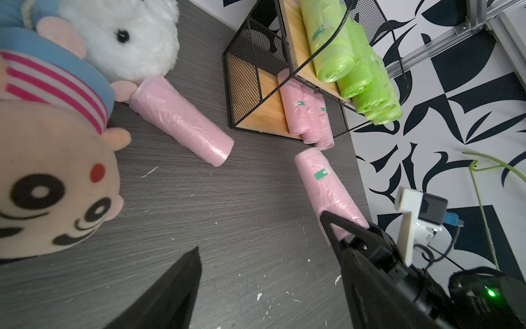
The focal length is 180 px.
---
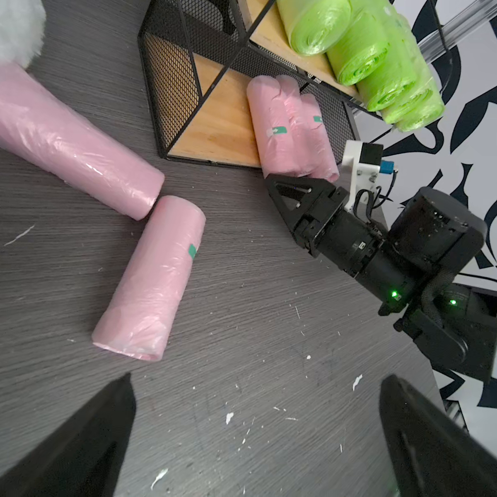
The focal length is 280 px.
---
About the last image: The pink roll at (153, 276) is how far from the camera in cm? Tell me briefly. The pink roll at (153, 276) sits 23.0 centimetres from the camera.
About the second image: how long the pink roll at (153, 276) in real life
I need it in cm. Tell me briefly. The actual length of the pink roll at (153, 276) is close to 13.4 centimetres.
